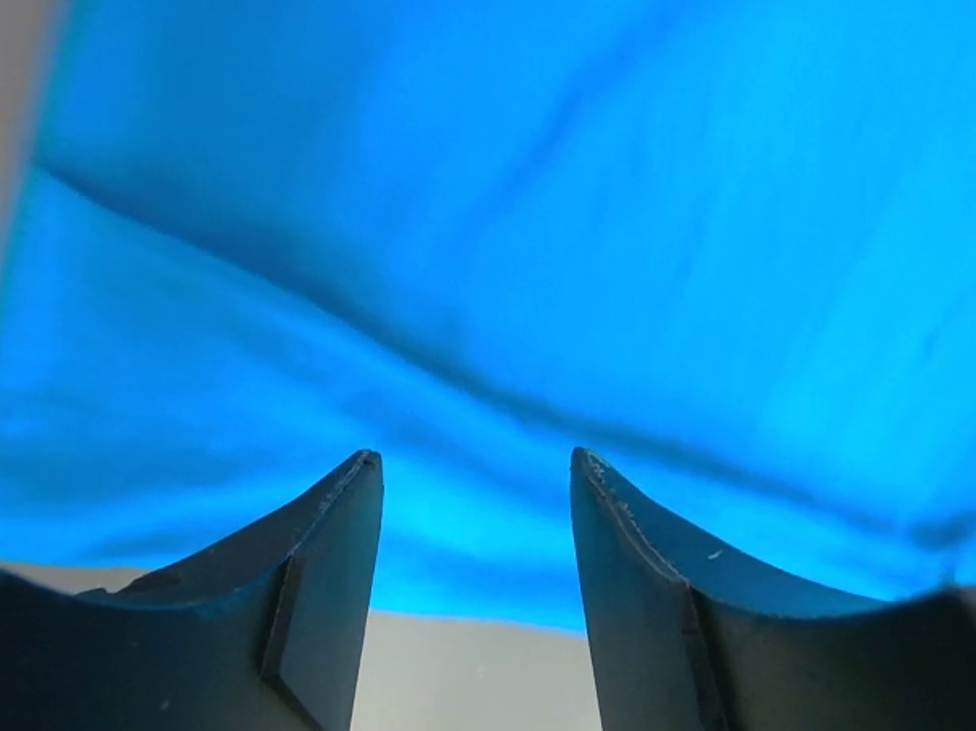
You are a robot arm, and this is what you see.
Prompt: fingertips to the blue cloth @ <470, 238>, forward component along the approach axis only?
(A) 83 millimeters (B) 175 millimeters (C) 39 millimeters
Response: A

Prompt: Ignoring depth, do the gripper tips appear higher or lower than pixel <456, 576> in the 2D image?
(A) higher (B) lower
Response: A

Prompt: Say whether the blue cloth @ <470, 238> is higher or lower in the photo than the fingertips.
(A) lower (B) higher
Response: B

